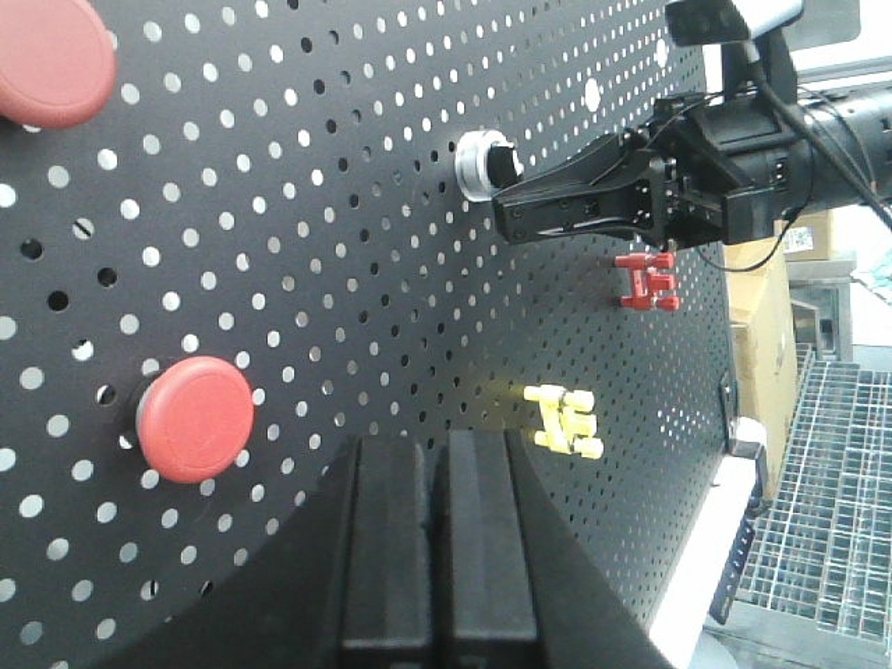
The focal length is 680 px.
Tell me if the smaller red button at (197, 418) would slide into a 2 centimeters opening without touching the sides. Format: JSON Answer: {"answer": false}
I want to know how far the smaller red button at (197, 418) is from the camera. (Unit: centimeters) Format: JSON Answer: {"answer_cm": 21.6}
